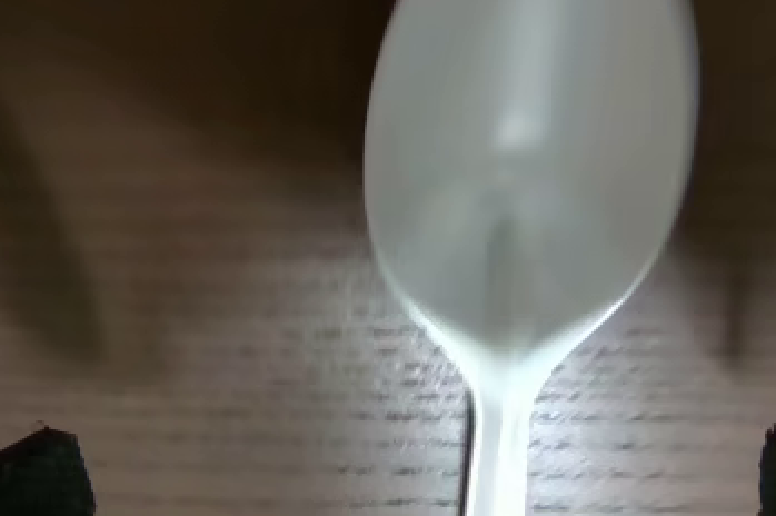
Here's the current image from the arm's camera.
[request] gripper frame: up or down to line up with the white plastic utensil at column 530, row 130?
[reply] up
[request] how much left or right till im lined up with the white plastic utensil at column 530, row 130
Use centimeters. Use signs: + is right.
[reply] +1.4
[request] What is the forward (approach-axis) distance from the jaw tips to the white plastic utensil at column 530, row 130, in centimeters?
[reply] 0.7
